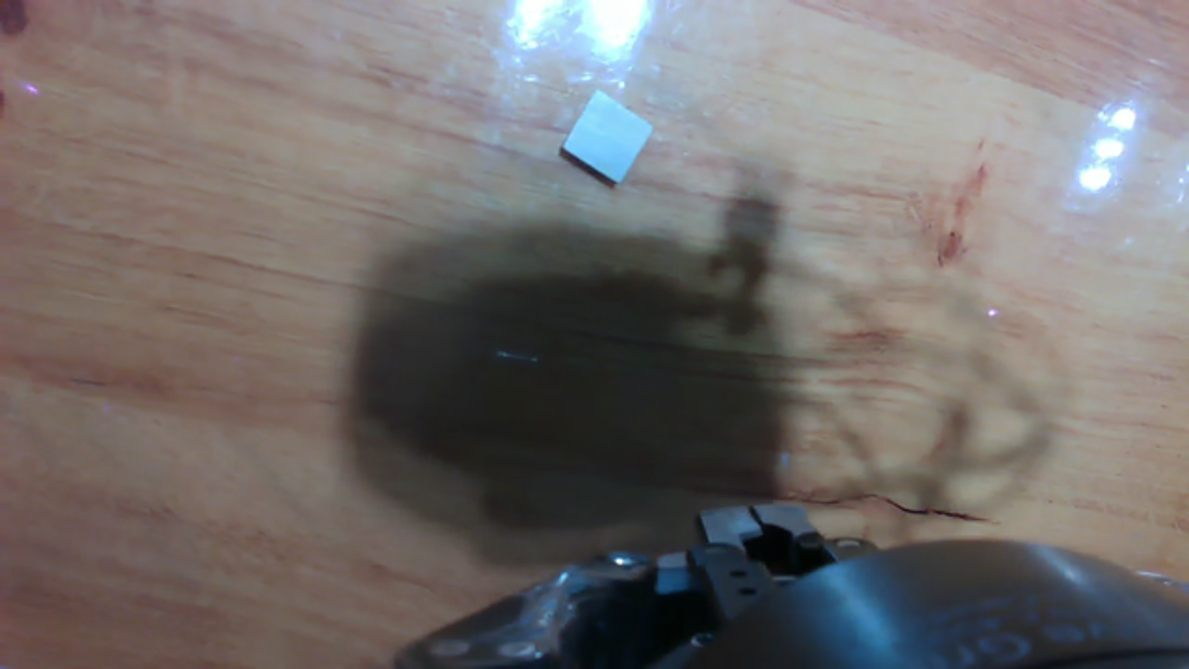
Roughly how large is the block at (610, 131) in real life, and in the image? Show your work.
Actual size ≈ 3.0 cm
Edges: (588, 167), (626, 107)
Size in pixels = √((626 − 588)² + (167 − 107)²) = 71 px
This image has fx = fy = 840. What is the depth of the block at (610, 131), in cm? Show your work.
Distance from the camera = focal length × actual size / size in pixels = 840 × 3.0 / 71 = 35.5 cm
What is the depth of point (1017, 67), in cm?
39.7
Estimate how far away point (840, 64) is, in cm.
39.1
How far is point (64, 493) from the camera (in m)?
0.42
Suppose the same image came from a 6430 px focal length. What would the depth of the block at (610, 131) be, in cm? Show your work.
Distance from the camera = focal length × actual size / size in pixels = 6430 × 3.0 / 71 = 271.7 cm
